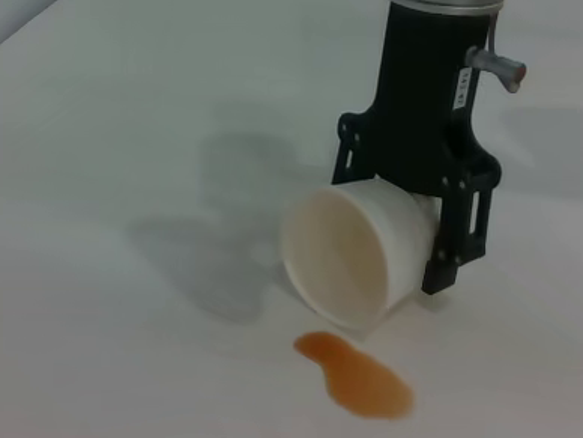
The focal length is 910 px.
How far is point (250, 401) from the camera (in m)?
0.426
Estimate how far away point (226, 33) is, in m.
0.784
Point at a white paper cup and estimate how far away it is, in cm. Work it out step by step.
Position in the image: (356, 243)
Opposite edges: (301, 293), (419, 197)
Span in pixels = sqrt((419 - 301)^2 + (293 - 197)^2) = 152 px
Physical span: about 8.1 cm
Distance = focal length * physical span / span in pixels = 910 * 8.1 / 152 = 48.5 cm
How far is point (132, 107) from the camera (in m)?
0.668
